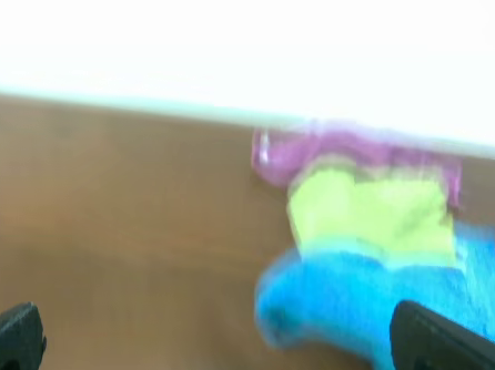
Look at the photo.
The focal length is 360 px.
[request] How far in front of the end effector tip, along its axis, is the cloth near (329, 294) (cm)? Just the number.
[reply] 13
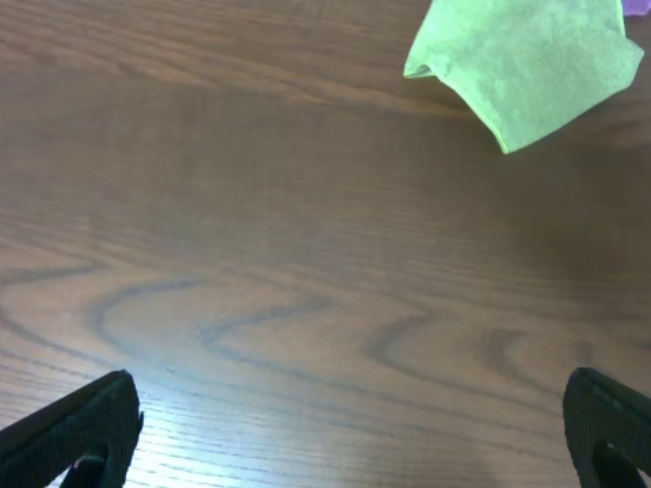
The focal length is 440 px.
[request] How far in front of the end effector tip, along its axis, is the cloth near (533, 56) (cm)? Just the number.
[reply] 33
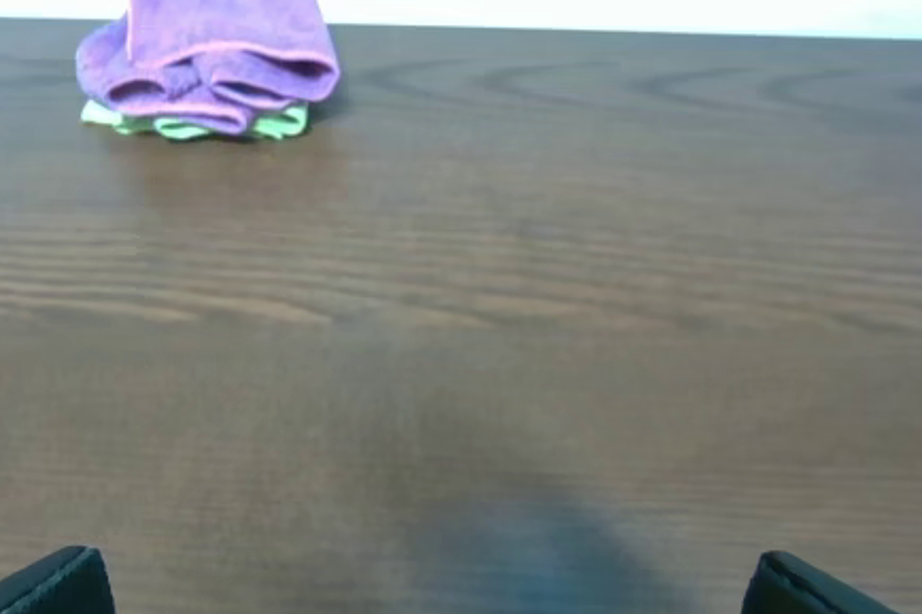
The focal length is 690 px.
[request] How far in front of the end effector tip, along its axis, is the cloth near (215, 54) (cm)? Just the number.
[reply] 36
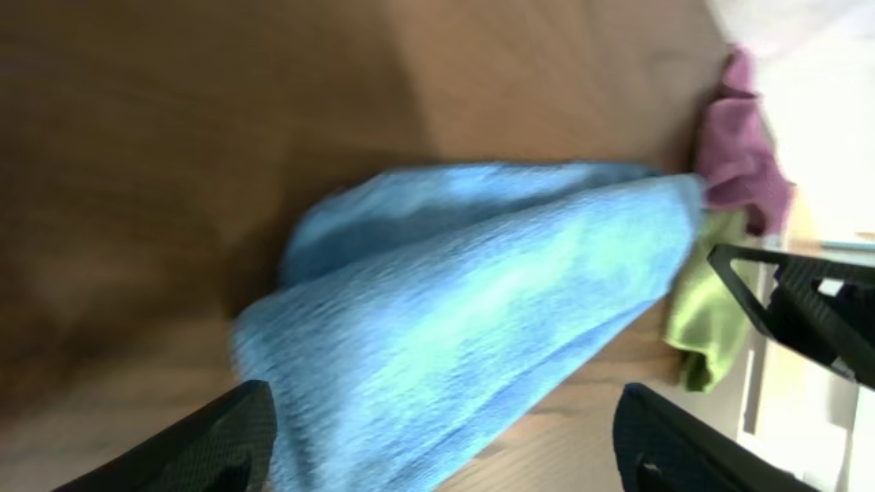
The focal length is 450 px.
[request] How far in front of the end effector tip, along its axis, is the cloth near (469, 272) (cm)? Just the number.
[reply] 7
